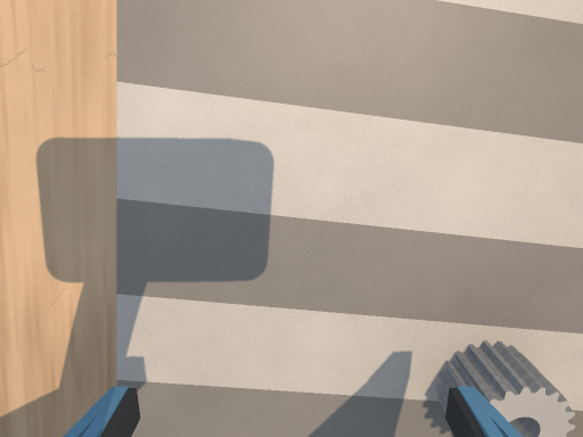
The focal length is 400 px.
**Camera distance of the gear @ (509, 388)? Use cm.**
10.8

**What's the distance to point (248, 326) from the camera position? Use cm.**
12.0

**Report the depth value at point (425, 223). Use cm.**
11.3

